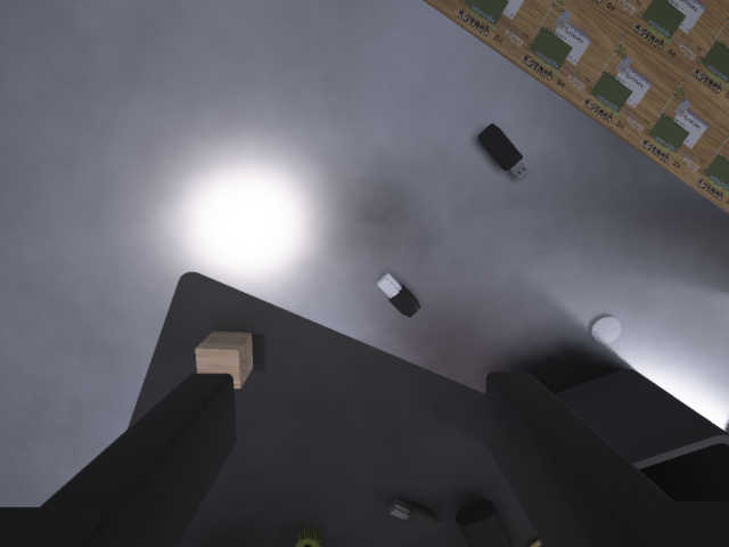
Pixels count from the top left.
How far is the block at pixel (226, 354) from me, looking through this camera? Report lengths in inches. 10.0
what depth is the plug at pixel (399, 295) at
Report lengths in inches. 10.4
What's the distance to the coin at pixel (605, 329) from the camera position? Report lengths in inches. 11.1
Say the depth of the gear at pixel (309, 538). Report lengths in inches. 12.6
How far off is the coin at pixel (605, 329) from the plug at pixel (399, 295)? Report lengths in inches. 6.7
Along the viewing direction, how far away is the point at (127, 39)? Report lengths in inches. 9.1
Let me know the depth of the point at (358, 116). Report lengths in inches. 9.6
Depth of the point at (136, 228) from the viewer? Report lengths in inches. 10.3
